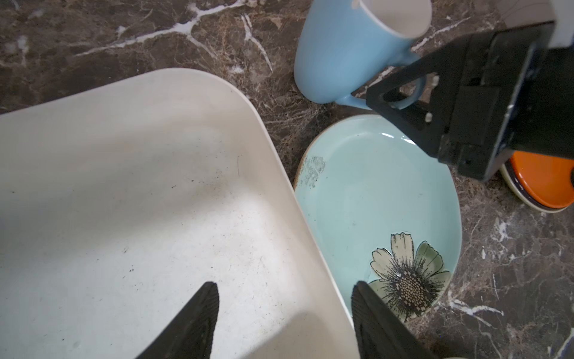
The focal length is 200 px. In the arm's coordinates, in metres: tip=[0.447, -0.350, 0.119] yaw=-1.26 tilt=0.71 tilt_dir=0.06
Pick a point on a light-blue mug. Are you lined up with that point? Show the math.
Light-blue mug: pixel (357, 38)
Spot straight below the gripper: (259, 260)
Offset right in the picture ≈ 0.051 m
Offset up in the picture ≈ 0.144 m
Picture right, in the arm's axes = (cos(yaw), sin(yaw)) = (cos(-1.26), sin(-1.26)) = (0.306, -0.952)
Picture up, in the arm's axes = (-sin(yaw), cos(yaw)) = (0.952, 0.306)
Move = offset right * picture right + offset up * picture up = 0.051 * (0.306, -0.952) + 0.144 * (0.952, 0.306) = (0.153, -0.004) m
Goal = tip + move = (0.447, -0.350) + (0.153, -0.004) = (0.600, -0.354) m
Distance to move = sqrt(0.153^2 + (-0.004)^2) = 0.153 m
Lined up (within 0.02 m)? 0.153 >= 0.02, so no
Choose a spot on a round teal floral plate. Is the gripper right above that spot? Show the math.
Round teal floral plate: pixel (375, 193)
Spot straight below the gripper: (259, 260)
Offset right in the picture ≈ 0.127 m
Offset up in the picture ≈ 0.063 m
Picture right, in the arm's axes = (cos(yaw), sin(yaw)) = (cos(-1.26), sin(-1.26)) = (0.306, -0.952)
Picture up, in the arm's axes = (-sin(yaw), cos(yaw)) = (0.952, 0.306)
Move = offset right * picture right + offset up * picture up = 0.127 * (0.306, -0.952) + 0.063 * (0.952, 0.306) = (0.099, -0.102) m
Goal = tip + move = (0.447, -0.350) + (0.099, -0.102) = (0.546, -0.452) m
Distance to move = sqrt(0.099^2 + (-0.102)^2) = 0.142 m
Lined up (within 0.02 m)? 0.142 >= 0.02, so no
